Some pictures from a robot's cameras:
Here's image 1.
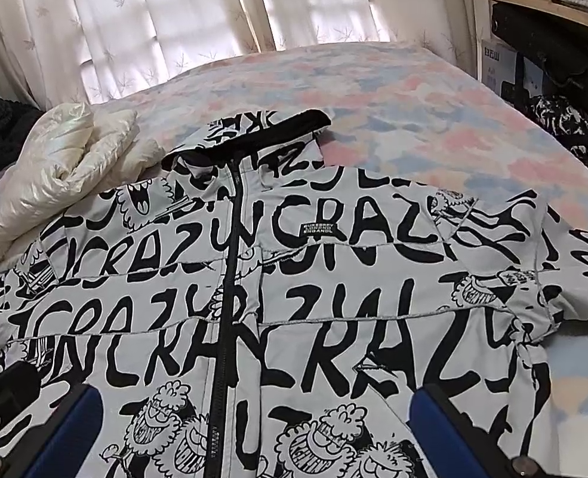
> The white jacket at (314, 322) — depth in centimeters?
32.5 centimetres
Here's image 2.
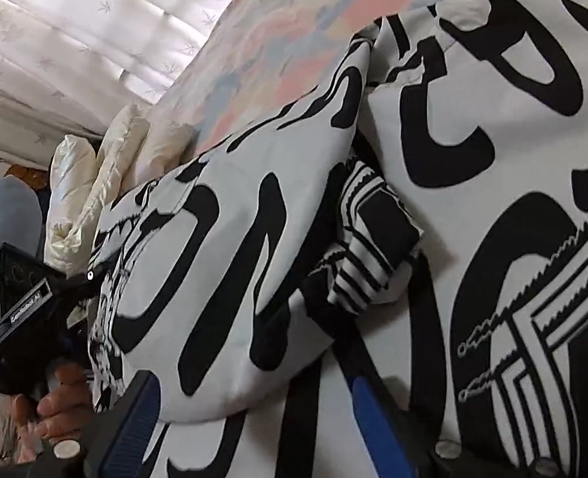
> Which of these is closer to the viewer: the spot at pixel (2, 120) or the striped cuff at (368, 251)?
the striped cuff at (368, 251)
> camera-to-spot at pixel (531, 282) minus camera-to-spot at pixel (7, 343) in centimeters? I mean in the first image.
-7.2 centimetres
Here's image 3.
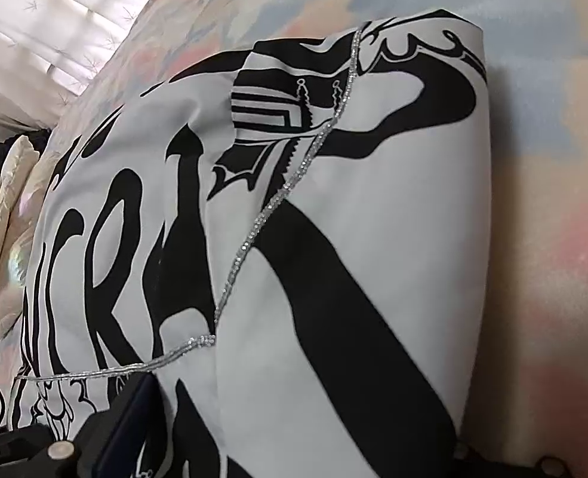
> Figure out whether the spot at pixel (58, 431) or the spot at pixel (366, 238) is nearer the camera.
the spot at pixel (366, 238)
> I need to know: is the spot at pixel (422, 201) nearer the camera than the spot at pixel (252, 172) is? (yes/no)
yes
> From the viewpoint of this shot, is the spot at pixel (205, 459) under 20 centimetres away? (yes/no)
yes
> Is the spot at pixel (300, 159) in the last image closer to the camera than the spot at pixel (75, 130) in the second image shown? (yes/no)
yes
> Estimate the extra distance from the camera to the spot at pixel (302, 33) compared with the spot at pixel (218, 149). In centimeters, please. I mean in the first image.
66.4 centimetres
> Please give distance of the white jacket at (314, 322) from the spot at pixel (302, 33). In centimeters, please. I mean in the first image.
124.0 centimetres
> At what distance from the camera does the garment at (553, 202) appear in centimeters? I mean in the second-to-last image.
10.1 centimetres
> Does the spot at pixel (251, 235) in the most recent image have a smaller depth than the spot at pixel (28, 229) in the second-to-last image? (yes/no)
yes
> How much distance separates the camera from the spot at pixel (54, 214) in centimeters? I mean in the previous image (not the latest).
42.1 centimetres
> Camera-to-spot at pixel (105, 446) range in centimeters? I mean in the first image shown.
23.3 centimetres
